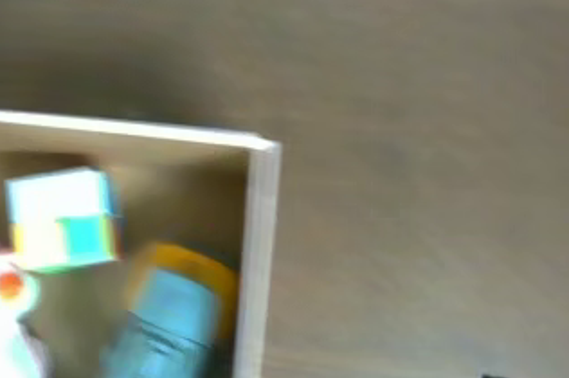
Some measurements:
Q: At what distance from the camera does the colourful cube appear? Report lengths in centimetres.
A: About 32.5 centimeters.
Q: how far away is the box near (191,175) from the camera in this shot
Report lengths in centimetres.
A: About 37.9 centimeters.
Q: How wide is the colourful cube from the gripper's point of view? Report lengths in centimetres.
A: About 5.7 centimeters.
